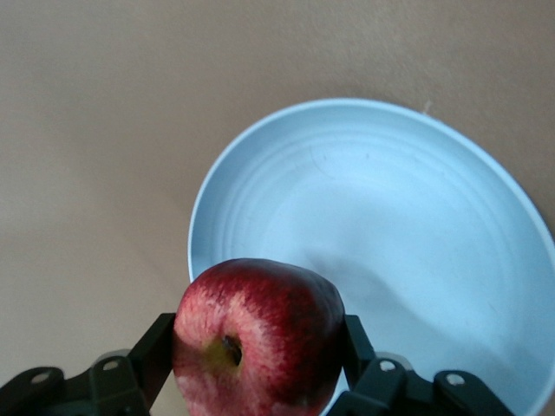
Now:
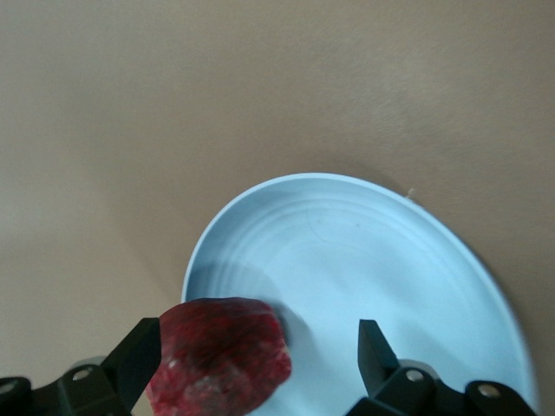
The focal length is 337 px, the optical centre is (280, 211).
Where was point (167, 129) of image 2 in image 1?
[145, 86]
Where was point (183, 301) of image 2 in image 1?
[187, 262]
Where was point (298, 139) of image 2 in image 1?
[287, 75]
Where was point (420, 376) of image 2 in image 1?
on the gripper
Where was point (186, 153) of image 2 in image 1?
[168, 110]
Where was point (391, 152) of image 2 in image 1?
[389, 74]
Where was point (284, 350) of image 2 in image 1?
moved
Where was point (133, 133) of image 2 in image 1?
[111, 96]
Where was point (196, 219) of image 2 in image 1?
[189, 179]
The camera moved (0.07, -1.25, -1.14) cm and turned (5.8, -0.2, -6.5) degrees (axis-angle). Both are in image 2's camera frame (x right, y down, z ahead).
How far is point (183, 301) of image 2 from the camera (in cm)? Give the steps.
Match in image 1: (187, 262)
Lens distortion: small
With the camera's turn undone = (187, 262) rotated by (-5.8, 0.2, 6.5) degrees = (179, 286)
Parallax in y = 286 - 301 = -15 px
Pixels from centre = 286 - 211 = 75 px
Depth = (focal length * move down - pixels from centre * move ahead) / parallax = (337 * (-1.25) - 75 * (-1.14)) / (-15) = (-421.25 - (-85.5)) / (-15) = -335.75 / (-15) = 22.4 cm
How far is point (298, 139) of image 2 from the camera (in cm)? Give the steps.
Match in image 1: (287, 75)
Lens distortion: small
With the camera's turn undone = (287, 75) rotated by (-5.8, 0.2, 6.5) degrees = (301, 115)
Parallax in y = 115 - 139 = -24 px
Pixels from centre = 115 - 211 = -96 px
Depth = (focal length * move down - pixels from centre * move ahead) / parallax = (337 * (-1.25) - (-96) * (-1.14)) / (-24) = (-421.25 - 109.44) / (-24) = -530.69 / (-24) = 22.1 cm
